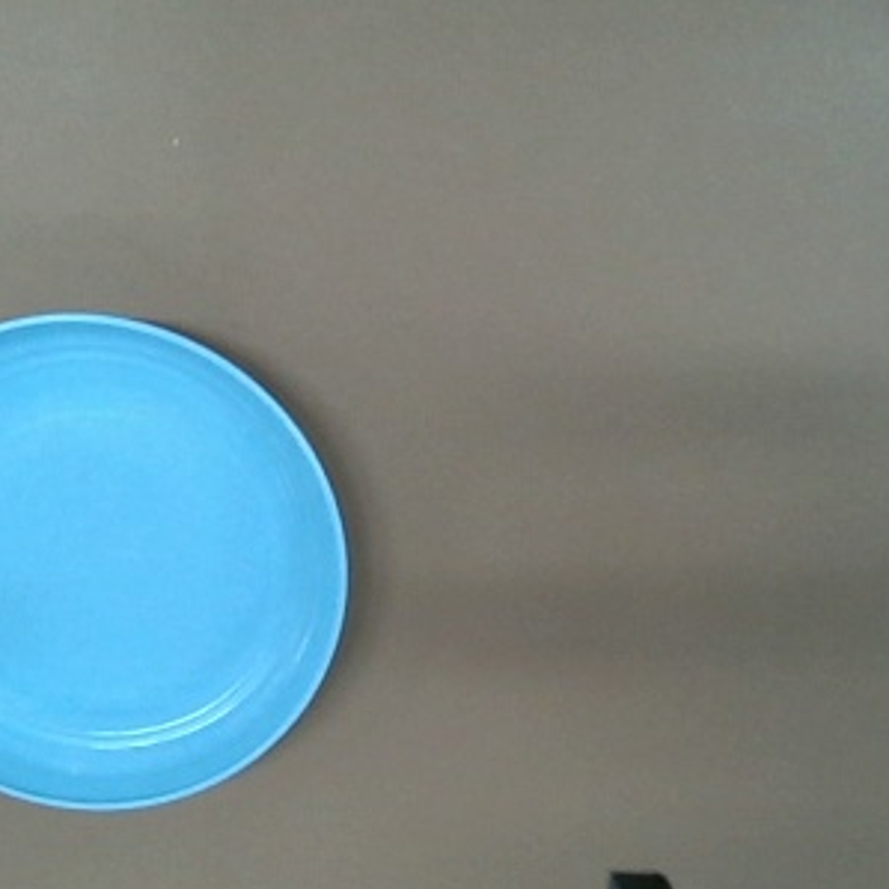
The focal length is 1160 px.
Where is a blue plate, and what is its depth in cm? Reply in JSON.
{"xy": [87, 551], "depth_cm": 45.9}
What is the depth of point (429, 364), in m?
0.444
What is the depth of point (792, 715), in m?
0.482
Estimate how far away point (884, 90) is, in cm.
42.1
